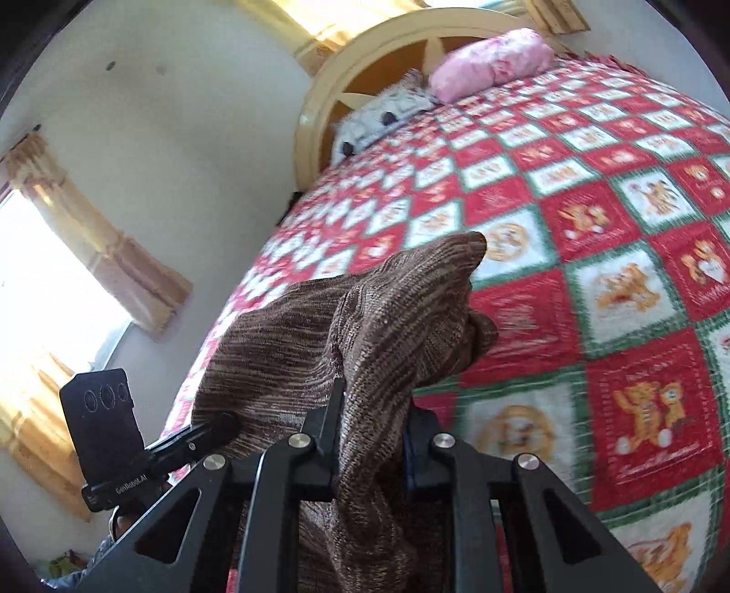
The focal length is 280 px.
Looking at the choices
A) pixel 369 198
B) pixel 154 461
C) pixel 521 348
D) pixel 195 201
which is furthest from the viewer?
pixel 195 201

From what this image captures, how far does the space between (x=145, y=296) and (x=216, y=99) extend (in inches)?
55.30

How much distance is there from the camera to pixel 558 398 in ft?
0.449

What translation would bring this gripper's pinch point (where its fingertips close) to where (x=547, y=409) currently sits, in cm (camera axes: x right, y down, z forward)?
(10.8, 2.2, 0.9)

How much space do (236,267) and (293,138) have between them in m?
0.950

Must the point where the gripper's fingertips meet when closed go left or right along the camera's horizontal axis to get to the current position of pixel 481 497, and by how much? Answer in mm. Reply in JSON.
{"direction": "right", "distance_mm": 26}

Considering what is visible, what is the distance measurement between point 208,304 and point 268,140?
3.790 feet

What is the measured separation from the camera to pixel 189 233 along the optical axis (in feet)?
5.013

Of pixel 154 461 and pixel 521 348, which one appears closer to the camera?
pixel 154 461

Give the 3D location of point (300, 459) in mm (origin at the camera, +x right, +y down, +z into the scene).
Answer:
(-19, 41, 70)

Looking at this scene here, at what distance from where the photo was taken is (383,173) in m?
0.663

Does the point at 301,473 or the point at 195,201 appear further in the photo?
the point at 195,201

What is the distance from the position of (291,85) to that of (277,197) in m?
0.877

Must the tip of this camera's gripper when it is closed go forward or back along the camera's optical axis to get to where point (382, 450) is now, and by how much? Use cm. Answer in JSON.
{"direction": "back", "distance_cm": 5.2}

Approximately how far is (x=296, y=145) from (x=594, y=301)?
180.7 cm

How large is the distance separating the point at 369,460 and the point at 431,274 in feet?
0.247

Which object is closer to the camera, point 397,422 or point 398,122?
point 397,422

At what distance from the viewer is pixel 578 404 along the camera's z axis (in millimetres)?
125

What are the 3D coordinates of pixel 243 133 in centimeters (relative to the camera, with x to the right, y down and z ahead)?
(-86.2, -125.2, 150.5)

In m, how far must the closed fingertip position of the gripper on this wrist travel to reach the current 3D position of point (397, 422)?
0.045

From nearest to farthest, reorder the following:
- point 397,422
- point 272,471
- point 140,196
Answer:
point 272,471, point 397,422, point 140,196

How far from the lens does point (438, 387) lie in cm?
20.2

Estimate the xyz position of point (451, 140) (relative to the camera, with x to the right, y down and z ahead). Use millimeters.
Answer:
(188, -391, 525)

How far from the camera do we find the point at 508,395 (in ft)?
0.532

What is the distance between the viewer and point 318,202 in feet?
3.124

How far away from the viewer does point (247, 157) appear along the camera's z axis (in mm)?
1660

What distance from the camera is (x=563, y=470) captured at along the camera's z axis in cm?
10.8
